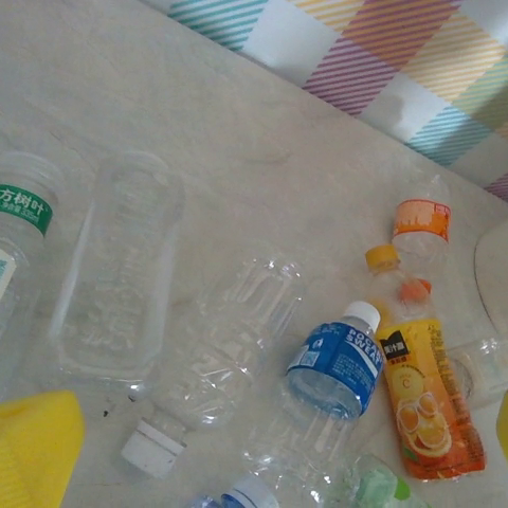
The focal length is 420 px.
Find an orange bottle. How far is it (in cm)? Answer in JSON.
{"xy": [441, 443], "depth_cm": 31.8}
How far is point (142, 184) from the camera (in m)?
0.244
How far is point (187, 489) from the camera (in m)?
0.263
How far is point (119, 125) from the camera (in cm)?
35.3
